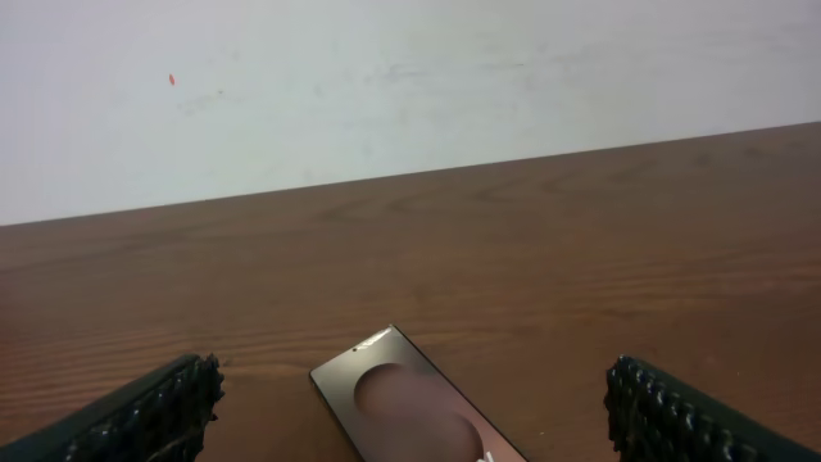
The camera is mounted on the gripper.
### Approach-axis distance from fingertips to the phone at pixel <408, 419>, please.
~0.12m

